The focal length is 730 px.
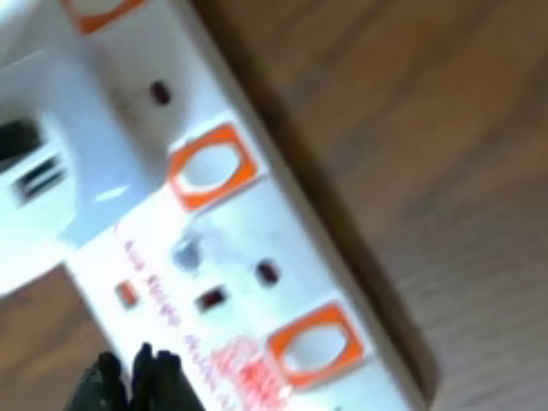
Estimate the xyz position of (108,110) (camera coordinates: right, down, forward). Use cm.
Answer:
(-3.9, -2.2, 16.6)

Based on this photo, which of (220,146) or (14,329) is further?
(14,329)

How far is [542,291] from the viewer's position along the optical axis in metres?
0.204

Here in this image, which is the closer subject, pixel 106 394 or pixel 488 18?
pixel 106 394

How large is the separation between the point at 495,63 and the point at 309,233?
6.1cm

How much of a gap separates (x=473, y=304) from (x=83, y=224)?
105mm

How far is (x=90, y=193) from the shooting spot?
16.4 centimetres

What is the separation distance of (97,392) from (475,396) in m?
0.150

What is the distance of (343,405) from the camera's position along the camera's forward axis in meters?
0.196

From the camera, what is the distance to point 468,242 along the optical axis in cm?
20.5

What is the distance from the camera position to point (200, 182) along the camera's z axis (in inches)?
7.43

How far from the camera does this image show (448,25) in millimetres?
191

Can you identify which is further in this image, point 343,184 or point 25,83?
point 343,184

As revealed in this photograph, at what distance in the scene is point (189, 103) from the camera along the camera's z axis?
188 millimetres

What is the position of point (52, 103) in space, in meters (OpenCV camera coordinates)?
(-0.050, -0.023, 0.158)

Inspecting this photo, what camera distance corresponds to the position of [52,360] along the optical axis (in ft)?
0.801

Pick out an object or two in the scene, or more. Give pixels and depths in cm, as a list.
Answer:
- white adapter [10,182]: 16.5 cm

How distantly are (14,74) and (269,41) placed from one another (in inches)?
2.87
